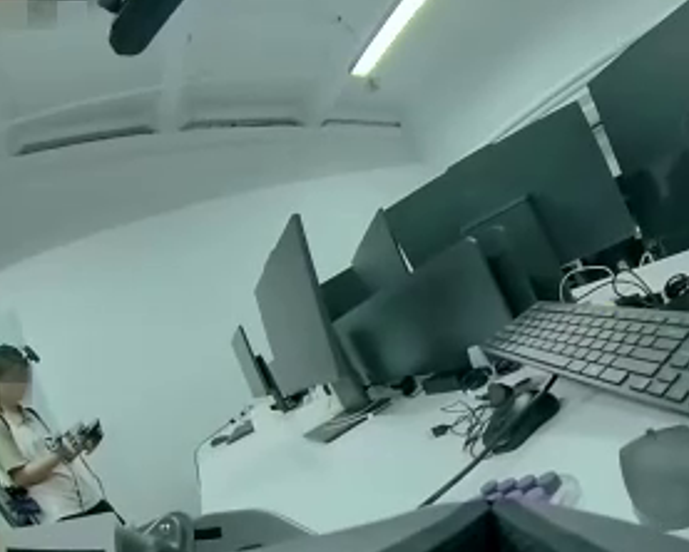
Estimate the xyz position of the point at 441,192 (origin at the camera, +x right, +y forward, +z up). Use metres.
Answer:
(0.218, 0.867, 0.200)

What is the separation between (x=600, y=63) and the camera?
2.239 m

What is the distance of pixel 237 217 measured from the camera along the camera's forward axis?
3.507 metres

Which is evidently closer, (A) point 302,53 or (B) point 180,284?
(B) point 180,284

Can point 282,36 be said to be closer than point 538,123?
No

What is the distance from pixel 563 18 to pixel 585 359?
356.9 cm

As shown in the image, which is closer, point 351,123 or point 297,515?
point 297,515

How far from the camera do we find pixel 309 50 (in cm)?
339.6

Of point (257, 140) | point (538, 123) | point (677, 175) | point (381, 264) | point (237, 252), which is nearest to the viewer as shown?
point (677, 175)

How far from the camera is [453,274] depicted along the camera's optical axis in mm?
692

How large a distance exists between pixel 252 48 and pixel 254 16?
0.350 metres

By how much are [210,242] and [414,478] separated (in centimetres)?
320.7

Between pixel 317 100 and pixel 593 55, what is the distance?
273.7cm

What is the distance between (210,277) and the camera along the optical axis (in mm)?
3222

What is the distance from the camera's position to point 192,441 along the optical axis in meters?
2.672

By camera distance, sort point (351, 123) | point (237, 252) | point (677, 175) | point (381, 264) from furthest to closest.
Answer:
point (351, 123) → point (237, 252) → point (381, 264) → point (677, 175)

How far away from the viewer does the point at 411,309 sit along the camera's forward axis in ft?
2.801

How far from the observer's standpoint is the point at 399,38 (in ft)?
11.326

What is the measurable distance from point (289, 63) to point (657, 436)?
157.41 inches

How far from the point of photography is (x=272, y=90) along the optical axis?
3865 millimetres

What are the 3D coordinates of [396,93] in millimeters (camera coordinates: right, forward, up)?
(509, 4380, 2200)

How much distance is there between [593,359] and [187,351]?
9.913 feet

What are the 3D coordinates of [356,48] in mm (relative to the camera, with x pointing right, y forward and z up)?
(-8, 3417, 2135)
